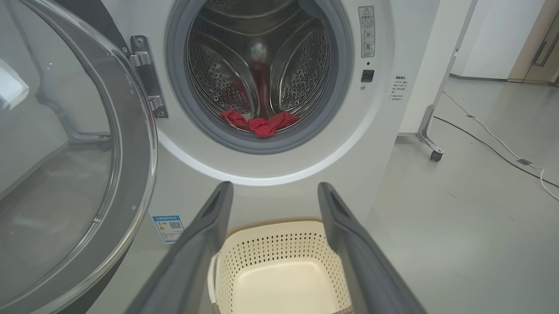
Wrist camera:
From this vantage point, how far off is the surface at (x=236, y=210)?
About 52 cm.

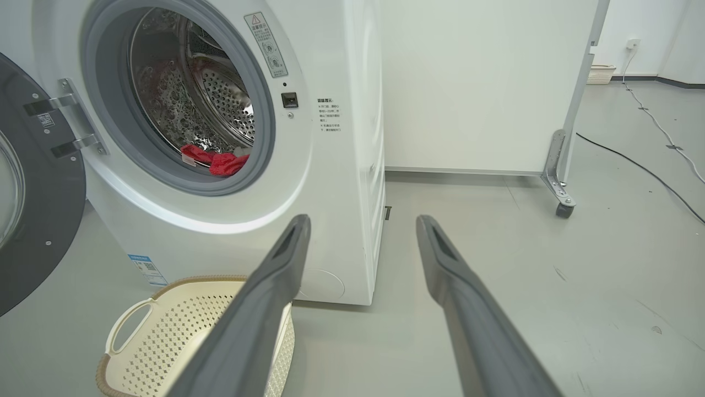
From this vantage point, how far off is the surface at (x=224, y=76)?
About 75 cm.

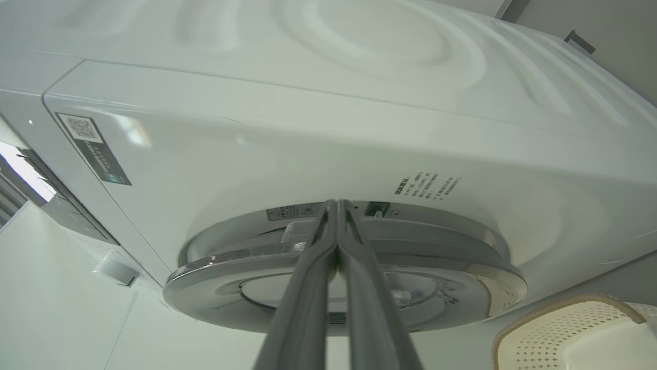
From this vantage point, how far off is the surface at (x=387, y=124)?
About 15 cm.

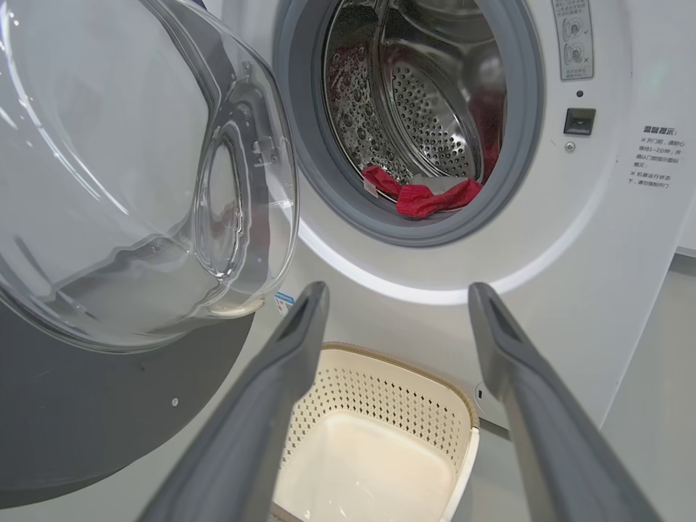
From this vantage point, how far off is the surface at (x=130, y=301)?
About 24 cm.

